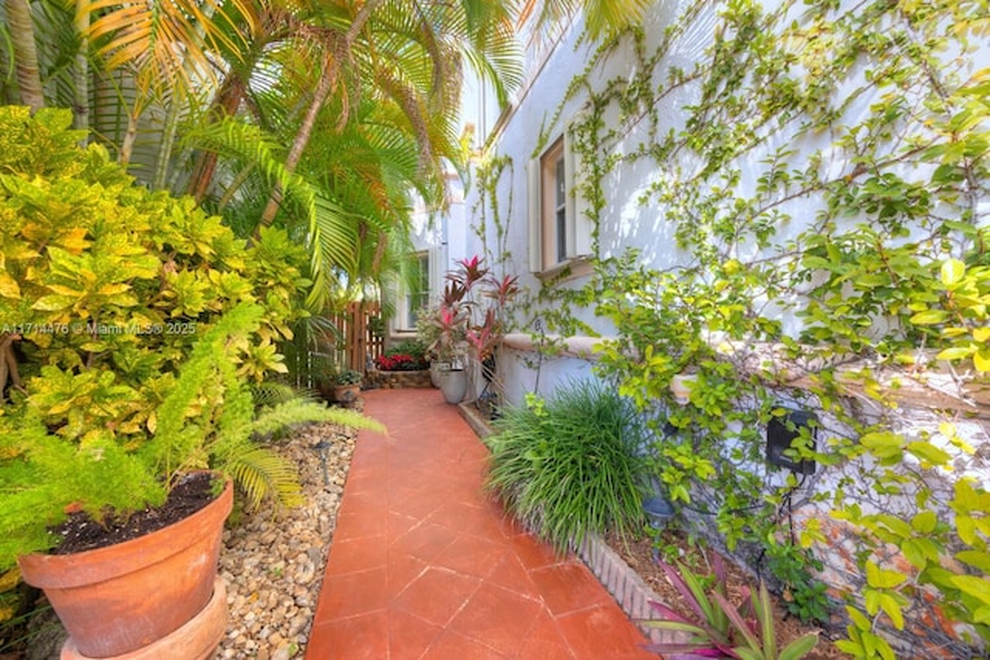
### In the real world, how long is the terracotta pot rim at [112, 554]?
0.50 m.

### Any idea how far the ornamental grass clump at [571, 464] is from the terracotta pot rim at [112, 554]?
1.44 m.

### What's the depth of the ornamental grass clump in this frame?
1.83 m.

